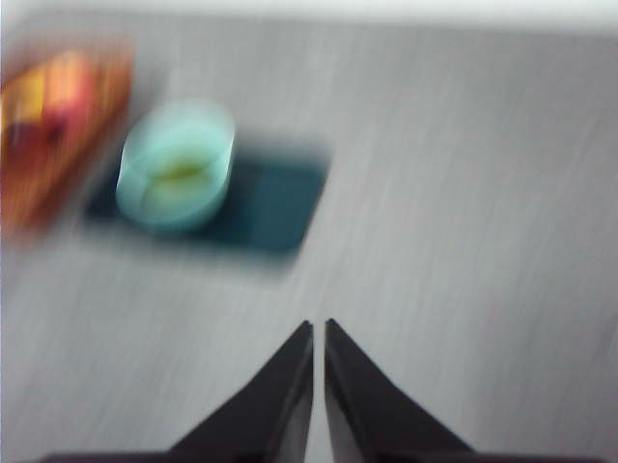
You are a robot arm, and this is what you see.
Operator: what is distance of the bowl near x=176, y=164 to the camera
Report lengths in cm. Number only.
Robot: 46.9
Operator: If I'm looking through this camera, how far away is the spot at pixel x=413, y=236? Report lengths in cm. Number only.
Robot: 46.2
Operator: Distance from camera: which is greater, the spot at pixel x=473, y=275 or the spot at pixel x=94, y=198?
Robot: spot at pixel x=94, y=198
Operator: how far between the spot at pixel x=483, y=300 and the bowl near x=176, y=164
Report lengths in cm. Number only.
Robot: 34.1
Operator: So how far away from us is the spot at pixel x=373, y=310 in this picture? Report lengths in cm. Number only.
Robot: 41.1
